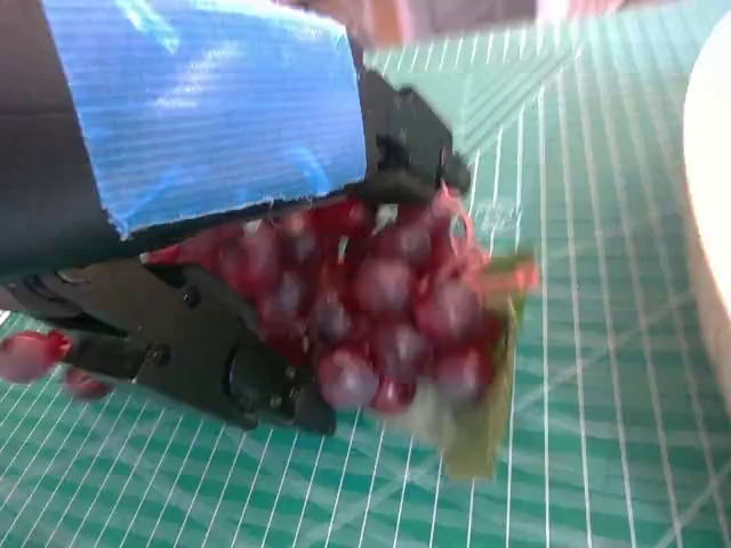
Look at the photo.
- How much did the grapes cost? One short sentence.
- I can't tell their price from the photo.
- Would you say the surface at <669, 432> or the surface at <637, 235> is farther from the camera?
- The surface at <637, 235>
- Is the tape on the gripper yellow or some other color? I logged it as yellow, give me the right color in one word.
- Blue
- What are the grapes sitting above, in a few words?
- a green mat with white lines
